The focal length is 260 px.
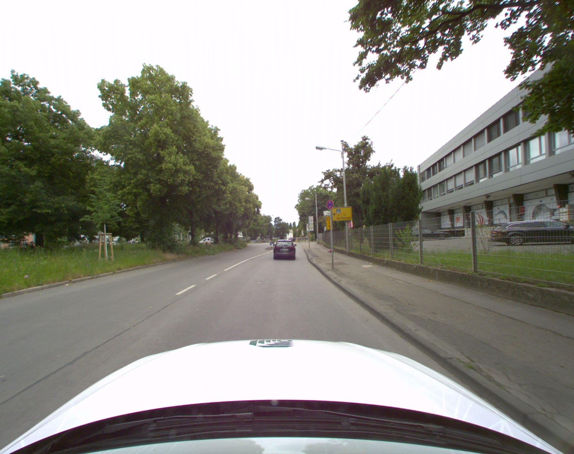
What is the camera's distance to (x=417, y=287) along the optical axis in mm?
7256

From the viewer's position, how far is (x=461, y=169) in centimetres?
3374

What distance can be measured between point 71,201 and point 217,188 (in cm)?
1084

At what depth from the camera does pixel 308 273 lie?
12.2m

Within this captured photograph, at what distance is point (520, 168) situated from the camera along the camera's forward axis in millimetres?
23877

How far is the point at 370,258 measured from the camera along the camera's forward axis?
1420 centimetres

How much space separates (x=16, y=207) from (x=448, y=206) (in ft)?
156

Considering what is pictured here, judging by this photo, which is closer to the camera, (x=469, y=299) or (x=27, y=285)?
(x=469, y=299)

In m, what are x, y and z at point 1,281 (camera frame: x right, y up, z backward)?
(-8.25, -1.54, -6.95)

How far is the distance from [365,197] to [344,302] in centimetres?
1075

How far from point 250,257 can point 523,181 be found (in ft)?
77.3

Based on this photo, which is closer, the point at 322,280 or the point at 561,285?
the point at 561,285

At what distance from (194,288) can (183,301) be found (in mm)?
1933

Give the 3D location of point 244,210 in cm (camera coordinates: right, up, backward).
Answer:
(-700, 259, -4275)

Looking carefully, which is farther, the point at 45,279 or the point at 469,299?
the point at 45,279

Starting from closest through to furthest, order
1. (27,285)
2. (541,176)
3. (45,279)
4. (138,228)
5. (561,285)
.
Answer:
(561,285) < (27,285) < (45,279) < (541,176) < (138,228)

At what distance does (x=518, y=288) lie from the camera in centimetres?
552

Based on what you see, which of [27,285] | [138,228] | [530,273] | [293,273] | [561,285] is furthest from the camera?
[138,228]

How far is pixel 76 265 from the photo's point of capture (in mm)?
10142

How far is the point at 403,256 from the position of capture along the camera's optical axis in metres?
10.5

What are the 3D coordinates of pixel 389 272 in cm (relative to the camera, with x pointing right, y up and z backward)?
(393, -175, -1054)

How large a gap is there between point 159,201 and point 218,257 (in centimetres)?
703

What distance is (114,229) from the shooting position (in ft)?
116
